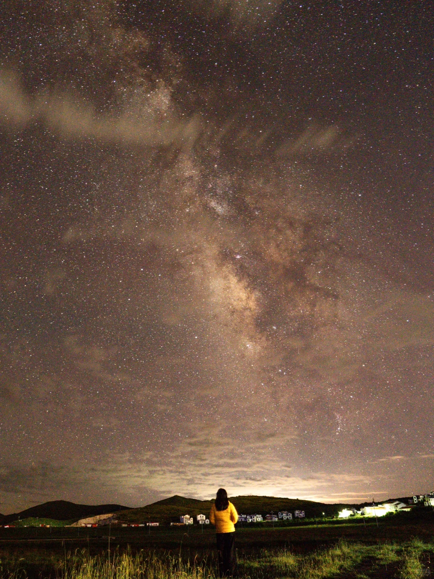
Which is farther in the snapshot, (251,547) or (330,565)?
(251,547)

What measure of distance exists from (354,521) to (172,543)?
41.9 m

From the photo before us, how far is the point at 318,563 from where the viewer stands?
1162 centimetres

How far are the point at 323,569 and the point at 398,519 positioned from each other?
51204 millimetres

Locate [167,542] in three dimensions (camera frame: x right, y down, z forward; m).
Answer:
(-3.22, 16.43, 28.44)

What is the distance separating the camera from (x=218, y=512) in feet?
23.9

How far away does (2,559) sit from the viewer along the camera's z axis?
53.1 feet

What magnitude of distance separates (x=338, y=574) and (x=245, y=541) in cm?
1787

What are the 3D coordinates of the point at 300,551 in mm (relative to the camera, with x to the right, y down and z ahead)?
(3298, 10289, 17234)

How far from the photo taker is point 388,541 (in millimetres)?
20406

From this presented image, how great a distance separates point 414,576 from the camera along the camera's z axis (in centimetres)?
806

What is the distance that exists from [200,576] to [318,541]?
65.2 ft

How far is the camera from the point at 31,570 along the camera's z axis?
12539 millimetres

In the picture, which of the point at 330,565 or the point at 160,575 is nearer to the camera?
the point at 160,575

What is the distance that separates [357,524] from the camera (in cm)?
4756

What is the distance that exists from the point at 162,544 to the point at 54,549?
6.54 metres

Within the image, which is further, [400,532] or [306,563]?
[400,532]

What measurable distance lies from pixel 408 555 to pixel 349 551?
2535 millimetres

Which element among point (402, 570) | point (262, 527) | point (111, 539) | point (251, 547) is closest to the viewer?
point (402, 570)

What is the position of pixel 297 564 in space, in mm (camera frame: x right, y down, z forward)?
(2080, 7067, 11250)

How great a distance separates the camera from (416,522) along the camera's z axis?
148 ft

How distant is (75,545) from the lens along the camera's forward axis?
26.2 m

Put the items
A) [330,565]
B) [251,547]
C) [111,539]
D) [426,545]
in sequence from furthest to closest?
[111,539]
[251,547]
[426,545]
[330,565]
